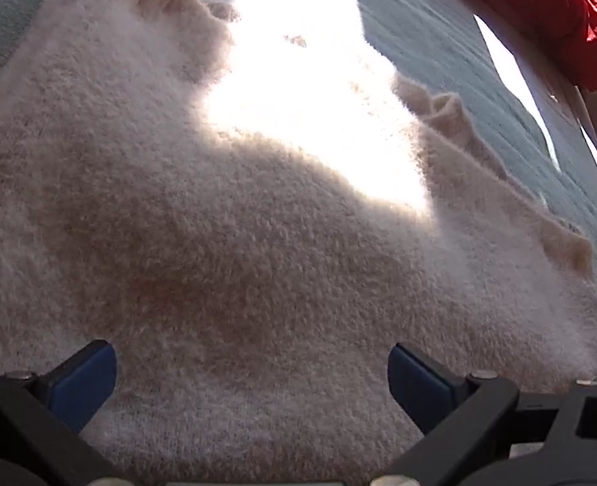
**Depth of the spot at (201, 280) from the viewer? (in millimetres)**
178 millimetres.

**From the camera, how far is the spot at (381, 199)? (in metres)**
0.253 metres.

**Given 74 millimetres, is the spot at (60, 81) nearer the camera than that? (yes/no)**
No.

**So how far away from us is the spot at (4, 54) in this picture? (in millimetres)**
203 millimetres.

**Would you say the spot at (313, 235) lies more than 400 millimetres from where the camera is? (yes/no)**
No.

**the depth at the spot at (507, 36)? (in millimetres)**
768 millimetres.

